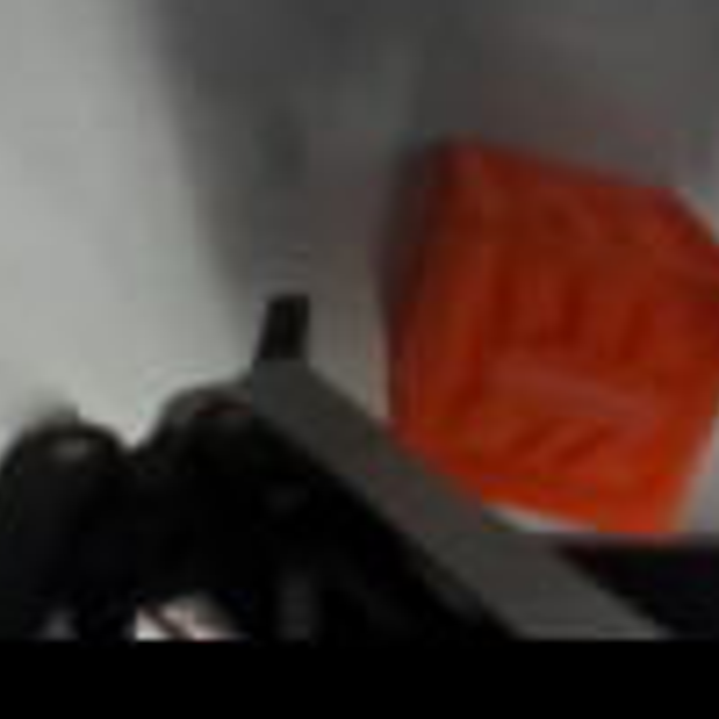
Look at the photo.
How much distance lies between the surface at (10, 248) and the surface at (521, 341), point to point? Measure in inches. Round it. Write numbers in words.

Five inches

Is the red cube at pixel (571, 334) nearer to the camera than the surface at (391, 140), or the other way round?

The red cube at pixel (571, 334)

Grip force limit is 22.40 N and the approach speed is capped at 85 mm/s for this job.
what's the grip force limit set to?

22.40 N

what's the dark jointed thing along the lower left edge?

It looks like part of the robot's own gripper, with black linkages.

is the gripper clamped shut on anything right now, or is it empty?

Looks empty, not clamped on anything

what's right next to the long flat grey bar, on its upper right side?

An orange-red cube

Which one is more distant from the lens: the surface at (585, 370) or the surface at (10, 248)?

The surface at (10, 248)

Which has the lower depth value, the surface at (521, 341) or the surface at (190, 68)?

The surface at (521, 341)

